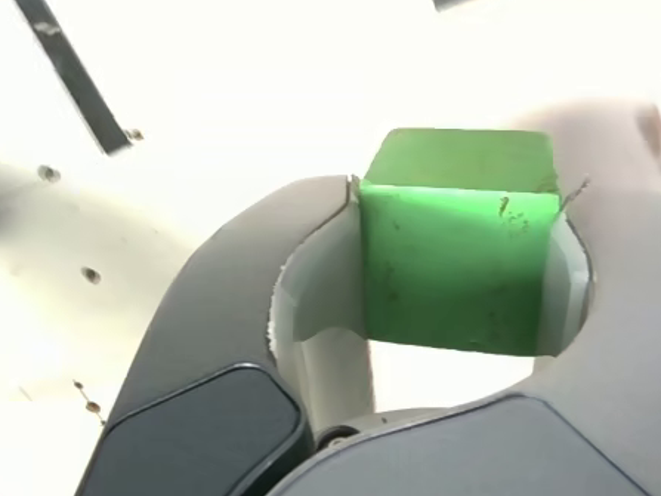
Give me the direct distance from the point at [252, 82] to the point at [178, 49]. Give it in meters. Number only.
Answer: 0.039
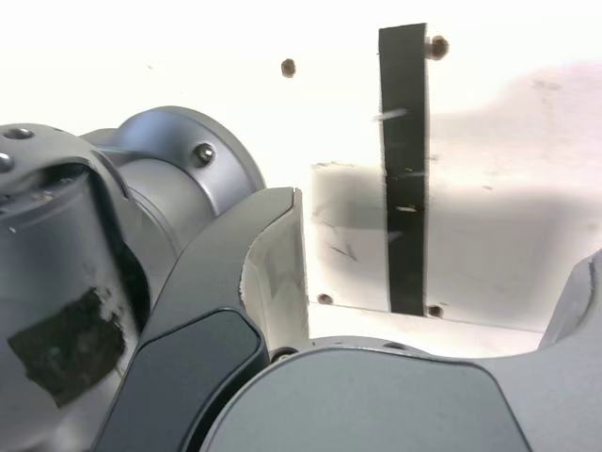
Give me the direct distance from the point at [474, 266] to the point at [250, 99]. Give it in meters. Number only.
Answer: 0.142
